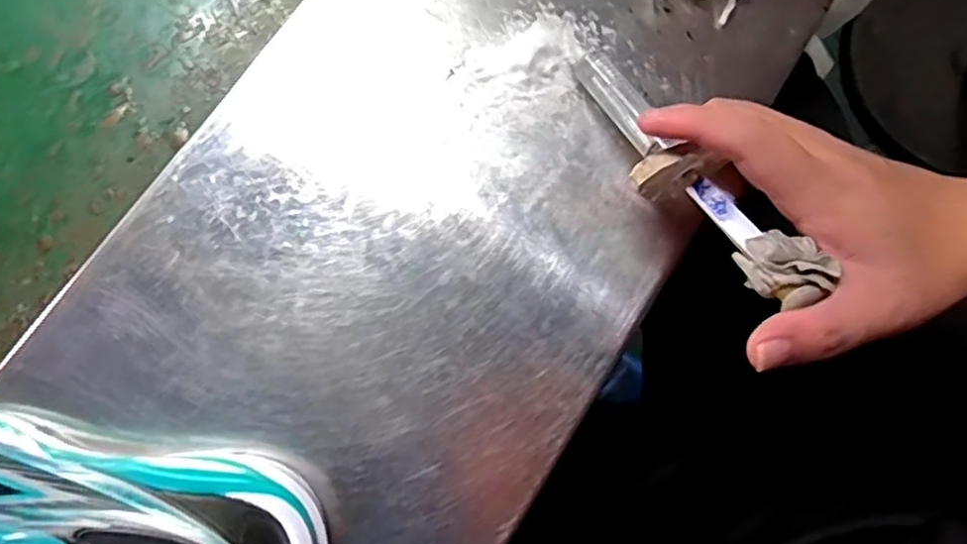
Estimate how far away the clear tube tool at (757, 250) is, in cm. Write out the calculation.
Edge pixels: (574, 74), (825, 298)
Physical size across the line of sight ≈ 14.0 cm
Apparent size = √((825 − 574)² + (298 − 74)²) = 336 px
Focal length ≈ 660 px
Distance = focal length × physical size ÷ apparent size = 660 × 14.0 ÷ 336 = 27.5 cm
